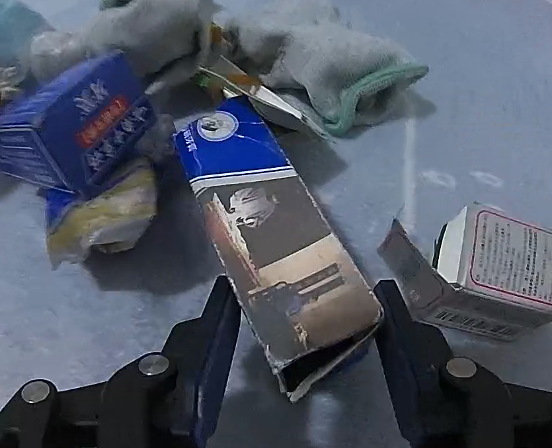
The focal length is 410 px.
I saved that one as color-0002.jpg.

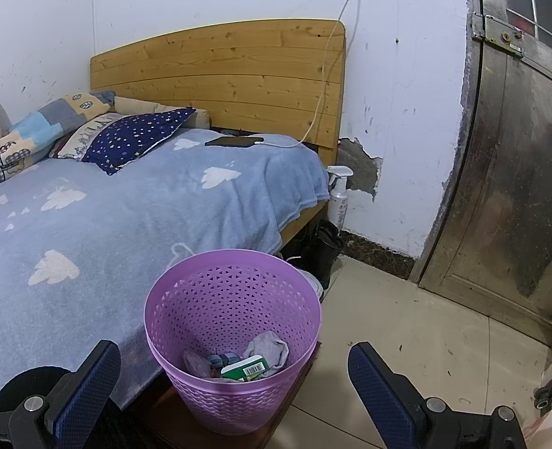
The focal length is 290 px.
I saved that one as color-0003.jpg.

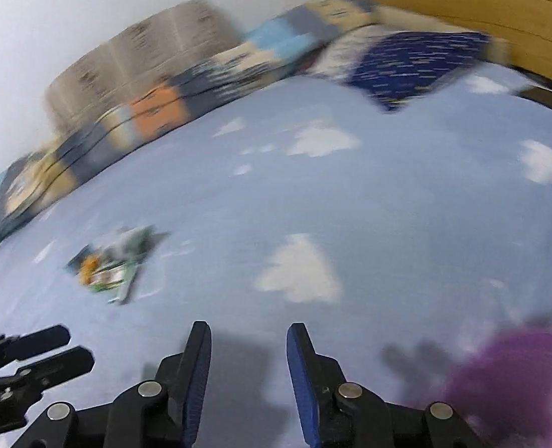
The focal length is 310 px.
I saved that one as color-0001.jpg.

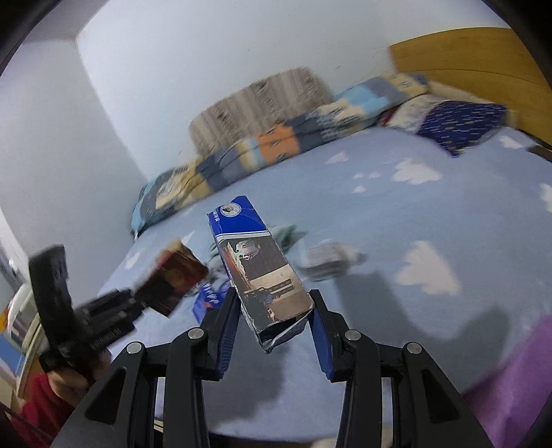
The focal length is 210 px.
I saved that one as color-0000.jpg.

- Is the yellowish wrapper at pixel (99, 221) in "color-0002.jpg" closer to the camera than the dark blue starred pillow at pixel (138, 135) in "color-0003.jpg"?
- Yes
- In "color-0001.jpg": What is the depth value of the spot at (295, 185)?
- 45.3 cm
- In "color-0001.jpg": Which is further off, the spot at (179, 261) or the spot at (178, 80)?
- The spot at (178, 80)
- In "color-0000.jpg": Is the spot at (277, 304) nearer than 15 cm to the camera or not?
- Yes
